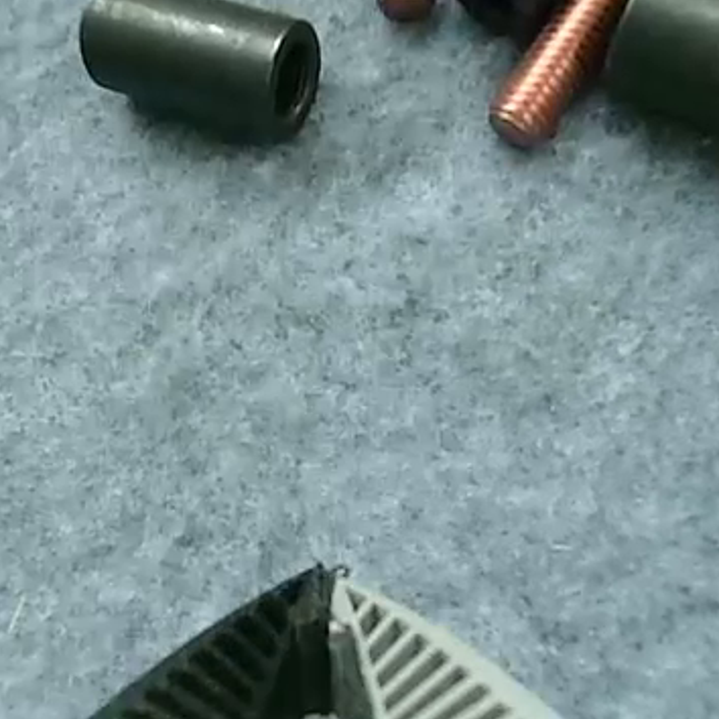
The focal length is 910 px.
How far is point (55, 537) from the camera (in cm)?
15.3
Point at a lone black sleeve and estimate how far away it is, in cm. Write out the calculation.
Pixel: (202, 51)
Edges: (79, 31), (315, 92)
Size in pixels = √((315 - 79)² + (92 - 31)²) = 244 px
Physical size ≈ 3.8 cm
Depth = focal length · physical size / size in pixels = 910 · 3.8 / 244 = 14.2 cm
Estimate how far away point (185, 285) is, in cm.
15.2
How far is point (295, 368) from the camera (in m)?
0.147
